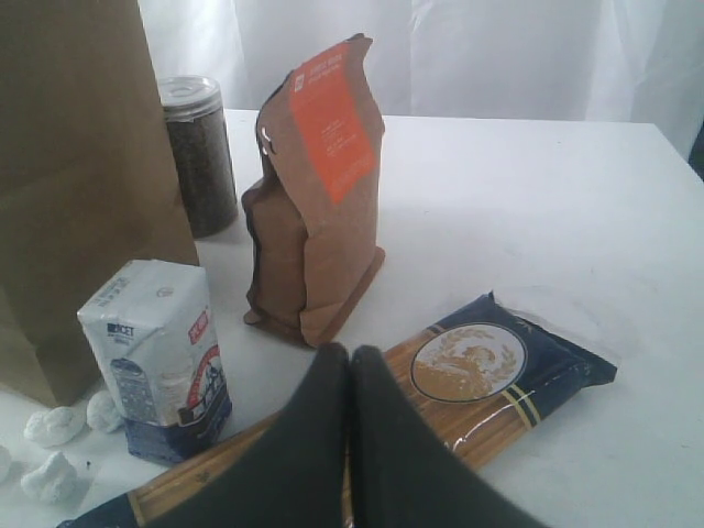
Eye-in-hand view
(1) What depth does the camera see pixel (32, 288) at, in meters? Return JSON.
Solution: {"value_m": 0.28}
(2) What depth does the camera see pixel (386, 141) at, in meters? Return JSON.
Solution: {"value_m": 0.68}
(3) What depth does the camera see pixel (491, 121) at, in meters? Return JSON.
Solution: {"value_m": 0.72}
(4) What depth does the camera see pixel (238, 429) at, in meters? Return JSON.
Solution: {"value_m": 0.31}
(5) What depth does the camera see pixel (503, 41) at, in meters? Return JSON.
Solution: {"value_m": 0.73}
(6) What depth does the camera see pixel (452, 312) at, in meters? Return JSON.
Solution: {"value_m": 0.39}
